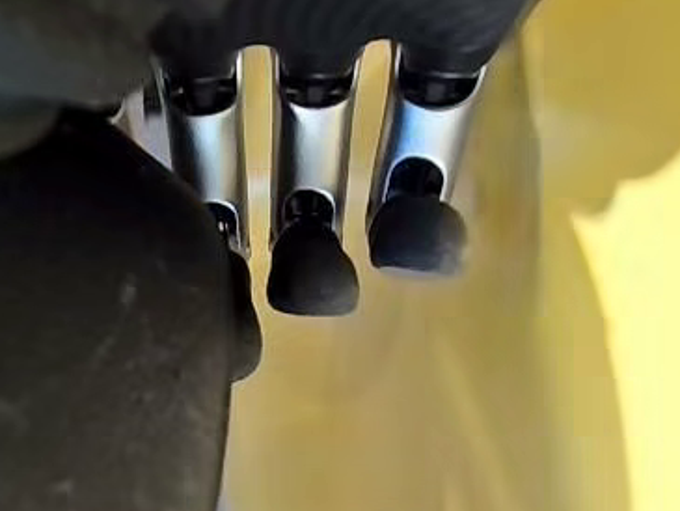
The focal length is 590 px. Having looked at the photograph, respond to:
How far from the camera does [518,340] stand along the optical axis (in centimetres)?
16.6

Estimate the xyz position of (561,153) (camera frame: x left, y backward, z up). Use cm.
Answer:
(-5.4, -15.7, 2.5)

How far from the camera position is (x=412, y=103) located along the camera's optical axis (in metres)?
0.11

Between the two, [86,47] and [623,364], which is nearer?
[86,47]

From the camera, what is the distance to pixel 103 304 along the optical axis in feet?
0.19

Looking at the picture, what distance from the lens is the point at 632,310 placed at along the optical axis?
148mm

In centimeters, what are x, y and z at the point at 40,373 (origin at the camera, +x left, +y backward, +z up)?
(2.7, -5.1, -1.1)

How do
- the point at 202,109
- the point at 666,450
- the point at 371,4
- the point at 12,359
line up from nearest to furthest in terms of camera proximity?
1. the point at 12,359
2. the point at 371,4
3. the point at 202,109
4. the point at 666,450

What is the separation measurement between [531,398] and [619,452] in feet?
0.08

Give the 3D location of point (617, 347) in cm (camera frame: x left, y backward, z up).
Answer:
(-6.7, -15.0, -2.3)

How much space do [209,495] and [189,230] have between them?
0.105 ft

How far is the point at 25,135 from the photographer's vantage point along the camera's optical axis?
57 millimetres

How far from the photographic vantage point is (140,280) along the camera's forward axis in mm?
64

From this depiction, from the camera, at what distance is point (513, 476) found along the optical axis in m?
0.17

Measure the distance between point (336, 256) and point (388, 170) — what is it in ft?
0.07

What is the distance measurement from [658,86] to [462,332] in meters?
0.08

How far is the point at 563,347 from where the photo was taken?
158 mm

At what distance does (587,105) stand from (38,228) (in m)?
0.13

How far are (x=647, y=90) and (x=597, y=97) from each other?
0.01 metres

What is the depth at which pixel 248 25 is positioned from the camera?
0.08 metres

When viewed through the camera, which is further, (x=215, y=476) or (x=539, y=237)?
(x=539, y=237)

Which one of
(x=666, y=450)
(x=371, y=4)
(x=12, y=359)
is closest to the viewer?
(x=12, y=359)
